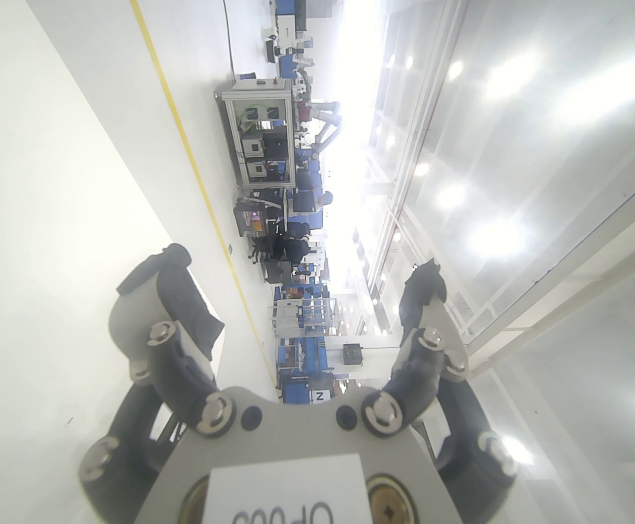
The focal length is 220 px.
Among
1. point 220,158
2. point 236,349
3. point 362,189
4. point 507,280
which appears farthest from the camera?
point 362,189

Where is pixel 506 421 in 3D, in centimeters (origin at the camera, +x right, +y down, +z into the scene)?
(388.0, 309.0, 426.2)

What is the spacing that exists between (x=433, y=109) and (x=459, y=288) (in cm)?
388.4

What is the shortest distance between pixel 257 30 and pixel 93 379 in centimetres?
641.8

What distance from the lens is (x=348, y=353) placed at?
21.410ft

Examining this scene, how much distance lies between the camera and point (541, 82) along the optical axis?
2854mm

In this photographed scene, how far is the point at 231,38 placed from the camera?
3.19 m

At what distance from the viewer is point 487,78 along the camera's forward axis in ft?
11.60

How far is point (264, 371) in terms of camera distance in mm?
4725

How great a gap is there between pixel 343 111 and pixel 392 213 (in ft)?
11.67

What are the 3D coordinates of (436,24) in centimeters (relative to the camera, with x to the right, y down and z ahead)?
(241.9, -435.6, 408.8)

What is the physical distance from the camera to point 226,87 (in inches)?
117.39

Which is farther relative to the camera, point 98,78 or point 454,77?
point 454,77

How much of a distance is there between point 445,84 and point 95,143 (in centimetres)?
598.8

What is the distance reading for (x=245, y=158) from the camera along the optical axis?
3111mm

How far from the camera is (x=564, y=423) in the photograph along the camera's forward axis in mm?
3428

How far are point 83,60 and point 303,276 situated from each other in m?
5.25

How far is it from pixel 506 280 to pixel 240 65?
5700 millimetres

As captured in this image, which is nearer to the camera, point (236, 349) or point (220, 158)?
point (220, 158)

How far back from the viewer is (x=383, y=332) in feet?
24.15

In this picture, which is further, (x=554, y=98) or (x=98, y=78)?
(x=554, y=98)

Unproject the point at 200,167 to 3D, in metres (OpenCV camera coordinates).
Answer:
(-1.041, -0.925, 2.201)

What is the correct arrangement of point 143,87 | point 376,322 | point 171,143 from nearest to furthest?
1. point 143,87
2. point 171,143
3. point 376,322
